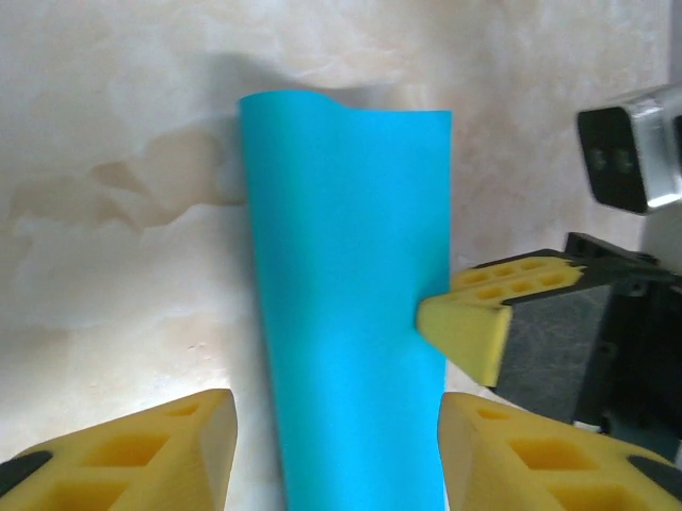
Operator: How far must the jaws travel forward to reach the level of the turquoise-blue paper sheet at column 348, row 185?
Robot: 0.072 metres.
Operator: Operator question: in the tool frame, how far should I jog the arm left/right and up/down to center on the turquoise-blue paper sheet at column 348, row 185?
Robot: Right 0.004 metres; up 0.031 metres.
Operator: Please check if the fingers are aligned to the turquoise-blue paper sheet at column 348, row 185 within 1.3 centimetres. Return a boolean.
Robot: False
